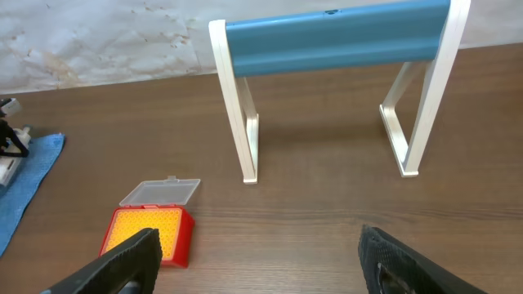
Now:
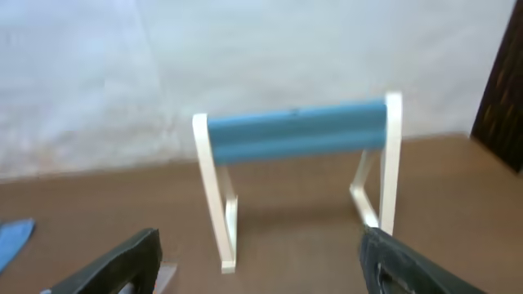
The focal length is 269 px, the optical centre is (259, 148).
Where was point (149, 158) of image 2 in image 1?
[165, 70]
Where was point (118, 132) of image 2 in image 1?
[130, 41]
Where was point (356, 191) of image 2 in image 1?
[387, 110]
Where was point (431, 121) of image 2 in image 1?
[492, 27]
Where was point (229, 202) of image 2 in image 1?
[250, 118]
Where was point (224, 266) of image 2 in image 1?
[246, 181]
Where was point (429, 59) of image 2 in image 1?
out of view
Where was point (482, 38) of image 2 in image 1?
out of view
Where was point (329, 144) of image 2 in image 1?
[369, 54]
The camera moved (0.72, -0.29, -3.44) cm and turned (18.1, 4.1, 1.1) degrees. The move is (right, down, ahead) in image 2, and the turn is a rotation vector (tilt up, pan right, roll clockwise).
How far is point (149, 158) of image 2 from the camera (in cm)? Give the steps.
Same point in image 1: (165, 70)
Lens distortion: small
Corrected for the turn = (165, 70) rotated by (-18.1, -4.1, -1.1) degrees = (146, 158)
Parallax in x = 146 - 149 = -3 px, too small to triangulate
Estimated depth ≈ 75.9 cm
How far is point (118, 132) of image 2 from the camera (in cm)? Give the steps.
Same point in image 1: (130, 41)
Lens distortion: small
Corrected for the turn = (130, 41) rotated by (-18.1, -4.1, -1.1) degrees = (114, 132)
Parallax in x = 114 - 118 = -4 px, too small to triangulate
Estimated depth ≈ 71.0 cm
